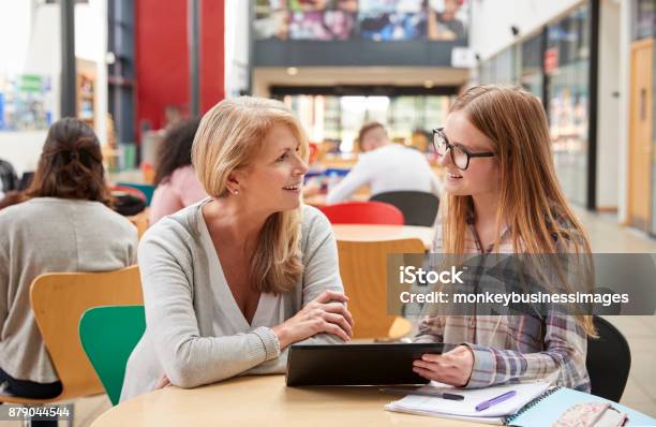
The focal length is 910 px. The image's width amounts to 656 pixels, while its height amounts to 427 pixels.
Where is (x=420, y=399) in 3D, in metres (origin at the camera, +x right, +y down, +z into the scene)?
(0.17, 0.34, 1.64)

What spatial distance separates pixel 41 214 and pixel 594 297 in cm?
190

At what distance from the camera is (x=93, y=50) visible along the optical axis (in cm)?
1465

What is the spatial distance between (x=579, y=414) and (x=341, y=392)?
0.46 m

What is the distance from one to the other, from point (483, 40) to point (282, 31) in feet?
17.1

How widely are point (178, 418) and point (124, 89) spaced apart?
69.0 feet

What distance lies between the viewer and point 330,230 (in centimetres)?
228

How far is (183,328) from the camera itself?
192 cm

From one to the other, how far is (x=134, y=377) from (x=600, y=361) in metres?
1.05

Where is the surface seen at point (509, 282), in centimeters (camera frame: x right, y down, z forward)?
(36, 14, 179)

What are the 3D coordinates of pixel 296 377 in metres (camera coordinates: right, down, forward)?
(-0.06, 0.32, 1.76)

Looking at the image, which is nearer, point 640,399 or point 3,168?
point 640,399

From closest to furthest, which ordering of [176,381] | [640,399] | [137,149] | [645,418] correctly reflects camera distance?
[645,418] < [176,381] < [640,399] < [137,149]

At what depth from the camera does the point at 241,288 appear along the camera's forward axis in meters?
2.14

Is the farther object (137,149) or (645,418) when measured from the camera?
(137,149)

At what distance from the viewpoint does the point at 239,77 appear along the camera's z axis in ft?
65.7

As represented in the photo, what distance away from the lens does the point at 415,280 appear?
67.5 inches

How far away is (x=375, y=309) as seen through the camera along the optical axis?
3.81 meters

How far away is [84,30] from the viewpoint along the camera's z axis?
8047mm

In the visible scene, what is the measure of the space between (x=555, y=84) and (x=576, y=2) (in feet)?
7.14

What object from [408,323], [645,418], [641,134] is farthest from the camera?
[641,134]

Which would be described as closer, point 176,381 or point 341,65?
point 176,381

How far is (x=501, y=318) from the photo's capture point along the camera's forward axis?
6.13 feet
